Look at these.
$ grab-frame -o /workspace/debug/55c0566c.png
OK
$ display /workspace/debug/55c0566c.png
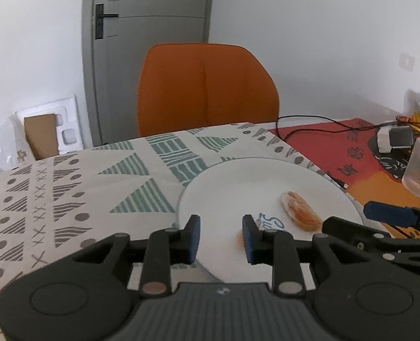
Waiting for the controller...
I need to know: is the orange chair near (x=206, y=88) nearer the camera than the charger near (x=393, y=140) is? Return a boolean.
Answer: false
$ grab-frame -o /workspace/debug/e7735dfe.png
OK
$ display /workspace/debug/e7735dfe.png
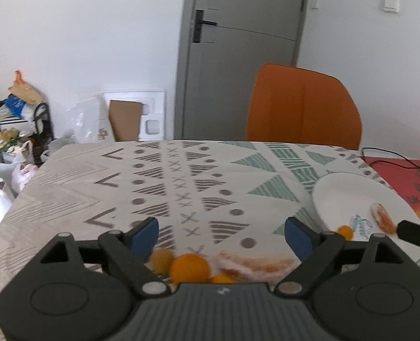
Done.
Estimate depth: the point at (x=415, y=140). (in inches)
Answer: 26.4 inches
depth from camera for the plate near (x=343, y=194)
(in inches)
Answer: 13.2 inches
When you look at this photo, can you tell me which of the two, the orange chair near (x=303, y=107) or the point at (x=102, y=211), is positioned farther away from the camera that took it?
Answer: the orange chair near (x=303, y=107)
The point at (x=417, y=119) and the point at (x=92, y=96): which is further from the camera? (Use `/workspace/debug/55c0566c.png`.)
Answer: the point at (x=92, y=96)
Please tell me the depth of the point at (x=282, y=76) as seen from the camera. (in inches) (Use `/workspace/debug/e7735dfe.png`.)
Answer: 27.4 inches
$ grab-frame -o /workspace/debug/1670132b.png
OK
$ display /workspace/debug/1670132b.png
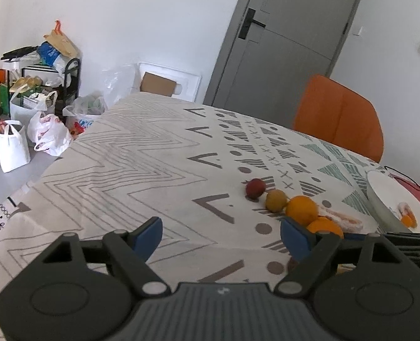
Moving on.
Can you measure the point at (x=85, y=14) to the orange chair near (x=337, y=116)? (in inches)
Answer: 68.2 inches
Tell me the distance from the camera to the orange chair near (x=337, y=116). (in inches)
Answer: 31.0 inches
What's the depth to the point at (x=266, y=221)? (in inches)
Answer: 9.5 inches
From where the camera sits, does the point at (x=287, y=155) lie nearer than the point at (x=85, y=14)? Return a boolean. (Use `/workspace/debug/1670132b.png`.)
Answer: true
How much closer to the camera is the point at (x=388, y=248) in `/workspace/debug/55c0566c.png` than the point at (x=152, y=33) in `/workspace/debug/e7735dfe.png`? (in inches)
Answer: 47.9 inches
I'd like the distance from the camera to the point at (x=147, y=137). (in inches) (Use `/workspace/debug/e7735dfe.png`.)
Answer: 65.7 inches
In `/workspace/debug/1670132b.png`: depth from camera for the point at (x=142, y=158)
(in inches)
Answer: 10.5 inches
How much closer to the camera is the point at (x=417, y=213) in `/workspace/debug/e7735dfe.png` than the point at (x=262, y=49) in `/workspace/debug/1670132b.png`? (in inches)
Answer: 44.5 inches
